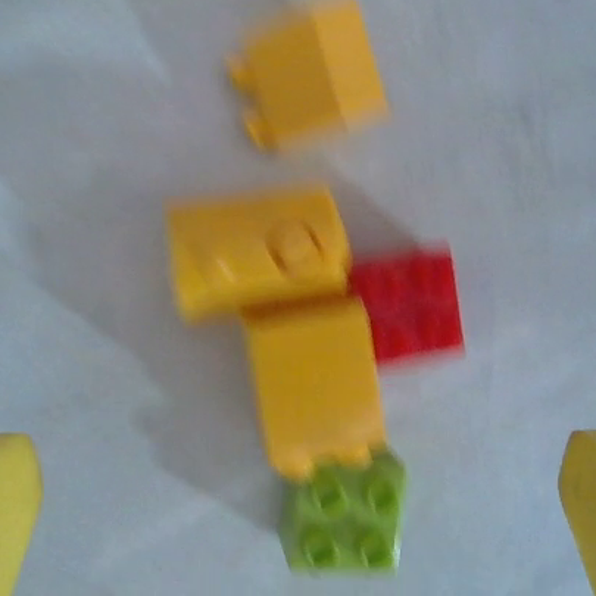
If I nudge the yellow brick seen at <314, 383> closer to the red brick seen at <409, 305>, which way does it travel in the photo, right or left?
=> right
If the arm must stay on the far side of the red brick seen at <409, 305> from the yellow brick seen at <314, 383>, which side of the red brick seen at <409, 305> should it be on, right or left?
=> right
